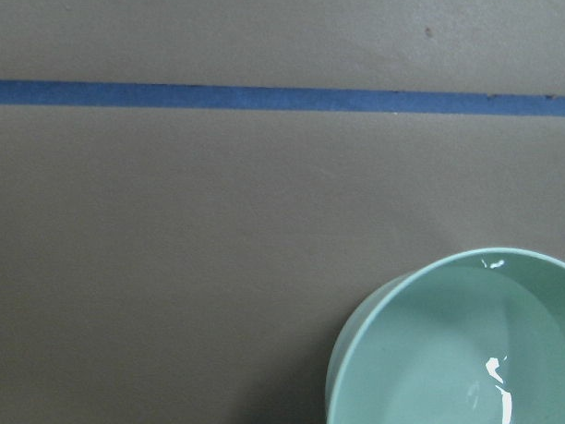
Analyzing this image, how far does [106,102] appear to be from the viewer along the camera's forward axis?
17.4 centimetres

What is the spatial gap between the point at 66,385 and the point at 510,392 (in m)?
0.18

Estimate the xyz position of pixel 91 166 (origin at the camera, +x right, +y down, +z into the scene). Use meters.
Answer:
(-0.076, -0.018, 0.172)

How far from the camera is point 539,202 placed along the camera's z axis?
19.9 centimetres

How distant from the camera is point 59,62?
0.565ft

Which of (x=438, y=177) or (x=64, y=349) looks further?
(x=438, y=177)

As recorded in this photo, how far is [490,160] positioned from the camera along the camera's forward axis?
19.6 cm

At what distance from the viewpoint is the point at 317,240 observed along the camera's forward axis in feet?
0.60

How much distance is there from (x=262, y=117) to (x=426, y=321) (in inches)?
4.37

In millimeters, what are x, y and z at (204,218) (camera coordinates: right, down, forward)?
(-32, 3, 177)

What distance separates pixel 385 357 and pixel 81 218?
13.5 centimetres

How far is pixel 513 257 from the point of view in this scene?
0.562 ft

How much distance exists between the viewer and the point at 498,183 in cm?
19.6

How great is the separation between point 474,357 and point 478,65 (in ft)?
0.43

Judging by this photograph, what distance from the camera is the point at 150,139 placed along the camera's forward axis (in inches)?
6.93

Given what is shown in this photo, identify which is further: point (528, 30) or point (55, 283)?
point (528, 30)

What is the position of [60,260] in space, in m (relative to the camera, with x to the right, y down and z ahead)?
(-0.087, 0.019, 0.169)

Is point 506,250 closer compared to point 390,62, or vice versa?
point 506,250

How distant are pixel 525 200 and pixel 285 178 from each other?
0.367ft

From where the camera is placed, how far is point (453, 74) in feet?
0.64
